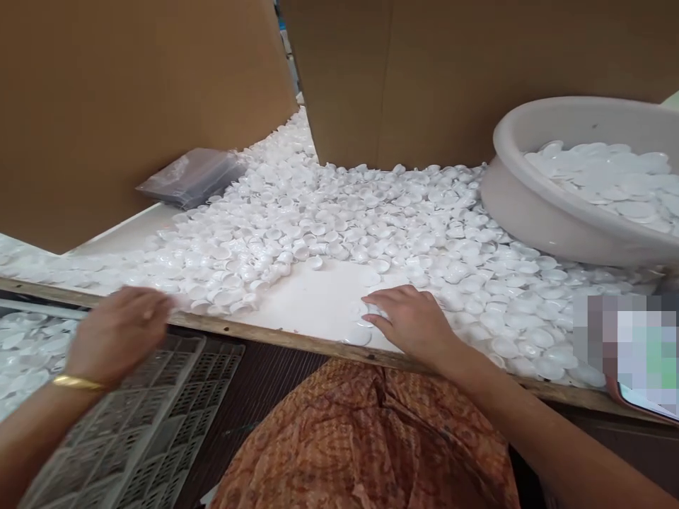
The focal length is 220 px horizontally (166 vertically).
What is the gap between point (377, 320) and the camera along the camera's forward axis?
30.8cm

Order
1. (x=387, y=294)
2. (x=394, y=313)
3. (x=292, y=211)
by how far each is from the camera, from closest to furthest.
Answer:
(x=394, y=313) < (x=387, y=294) < (x=292, y=211)

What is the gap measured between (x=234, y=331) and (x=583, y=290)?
1.460 feet

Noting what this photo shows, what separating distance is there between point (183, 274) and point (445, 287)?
38.9 cm

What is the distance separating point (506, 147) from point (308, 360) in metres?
0.872

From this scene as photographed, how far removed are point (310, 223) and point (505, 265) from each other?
0.993ft

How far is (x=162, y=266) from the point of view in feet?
1.121

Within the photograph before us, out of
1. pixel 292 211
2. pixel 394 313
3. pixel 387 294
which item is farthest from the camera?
pixel 292 211

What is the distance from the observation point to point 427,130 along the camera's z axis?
429 mm

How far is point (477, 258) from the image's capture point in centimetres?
33.8

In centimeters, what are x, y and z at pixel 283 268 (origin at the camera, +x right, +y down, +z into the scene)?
(-8.6, 2.9, 34.4)

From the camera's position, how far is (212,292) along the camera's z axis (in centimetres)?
31.9

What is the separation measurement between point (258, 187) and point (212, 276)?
0.239 meters

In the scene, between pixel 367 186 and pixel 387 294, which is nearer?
pixel 387 294

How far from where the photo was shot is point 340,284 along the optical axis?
34.7cm

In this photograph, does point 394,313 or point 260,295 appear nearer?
point 394,313

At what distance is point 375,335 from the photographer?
0.975 ft

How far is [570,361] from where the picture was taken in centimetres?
27.0

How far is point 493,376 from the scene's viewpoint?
0.218 meters

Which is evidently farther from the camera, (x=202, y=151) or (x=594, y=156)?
(x=202, y=151)

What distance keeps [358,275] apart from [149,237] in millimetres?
366

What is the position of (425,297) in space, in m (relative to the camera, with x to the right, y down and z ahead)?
(0.113, 0.075, 0.300)

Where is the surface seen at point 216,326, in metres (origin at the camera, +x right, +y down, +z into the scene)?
(-0.159, 0.123, 0.288)
